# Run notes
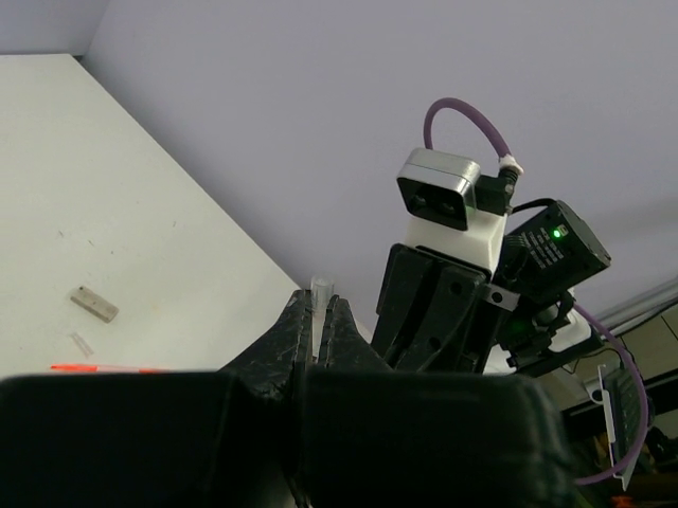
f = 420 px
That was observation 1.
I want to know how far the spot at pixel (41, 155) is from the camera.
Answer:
59.2 cm.
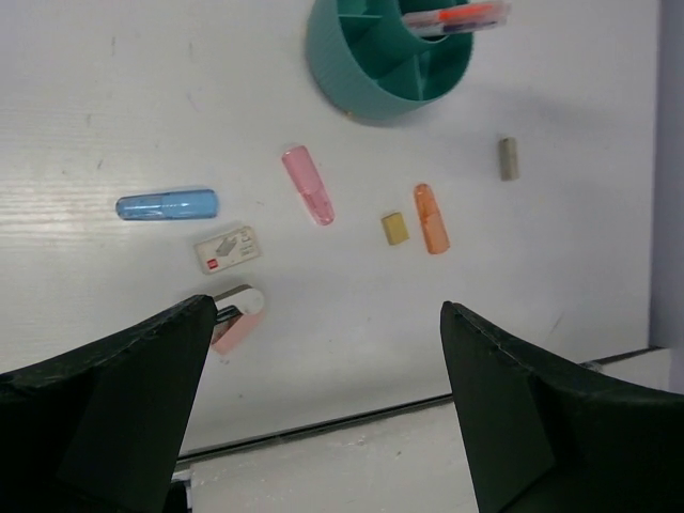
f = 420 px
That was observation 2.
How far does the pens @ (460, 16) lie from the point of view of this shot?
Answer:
34.6 cm.
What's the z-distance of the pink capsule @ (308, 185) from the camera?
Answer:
43.2 cm.
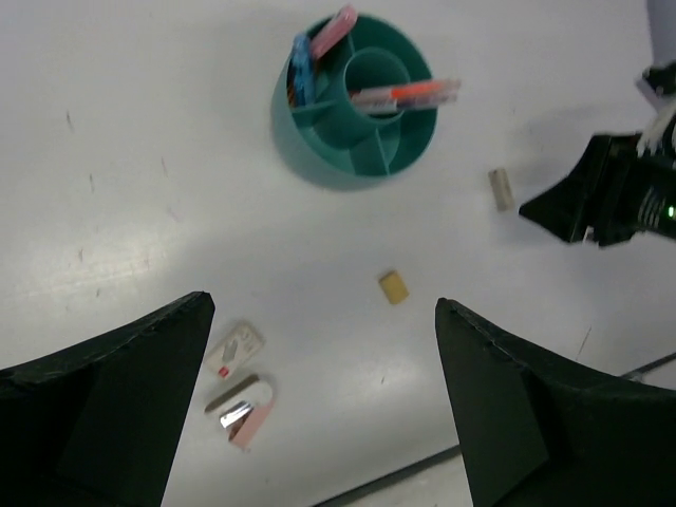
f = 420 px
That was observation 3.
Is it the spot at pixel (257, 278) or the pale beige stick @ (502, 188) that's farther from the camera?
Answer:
The pale beige stick @ (502, 188).
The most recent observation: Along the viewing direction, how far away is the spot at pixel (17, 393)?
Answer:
6.1 cm.
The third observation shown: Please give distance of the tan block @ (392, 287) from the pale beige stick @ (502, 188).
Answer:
19.4 cm.
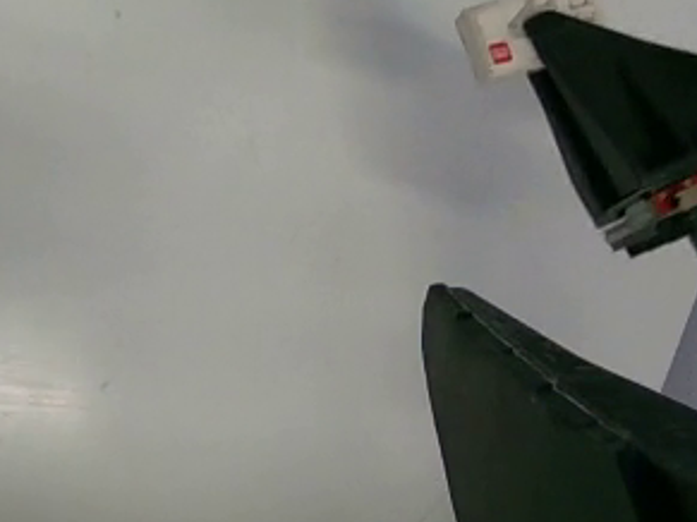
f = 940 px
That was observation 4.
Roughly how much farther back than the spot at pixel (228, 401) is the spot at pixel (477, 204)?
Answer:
9.2 cm.
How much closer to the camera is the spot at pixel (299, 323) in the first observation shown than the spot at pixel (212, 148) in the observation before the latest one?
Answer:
30.3 cm.
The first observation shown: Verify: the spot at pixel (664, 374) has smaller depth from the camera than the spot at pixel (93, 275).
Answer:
No.
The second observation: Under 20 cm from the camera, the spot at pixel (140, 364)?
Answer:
Yes.
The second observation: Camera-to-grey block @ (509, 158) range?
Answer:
53.9 cm.
